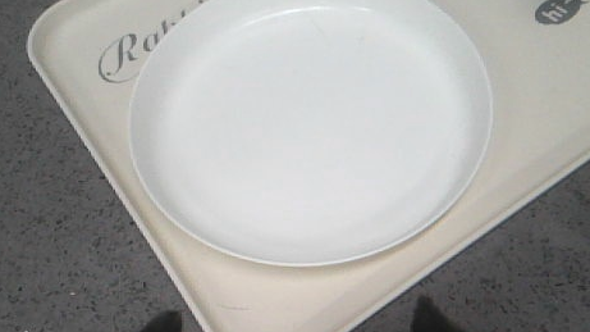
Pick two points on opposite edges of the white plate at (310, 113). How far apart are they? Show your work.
Real size ≈ 18.3 cm
Opposite edges: (131, 118), (490, 118)
Size in pixels = 490 - 131 = 359 px
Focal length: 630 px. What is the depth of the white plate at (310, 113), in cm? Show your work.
Distance from the camera = focal length × real size / size in pixels = 630 × 18.3 / 359 = 32.1 cm
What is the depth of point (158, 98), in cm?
34.2
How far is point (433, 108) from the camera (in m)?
0.332
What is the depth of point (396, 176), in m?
0.315
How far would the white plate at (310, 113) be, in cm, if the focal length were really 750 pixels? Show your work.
Distance from the camera = focal length × real size / size in pixels = 750 × 18.3 / 359 = 38.2 cm
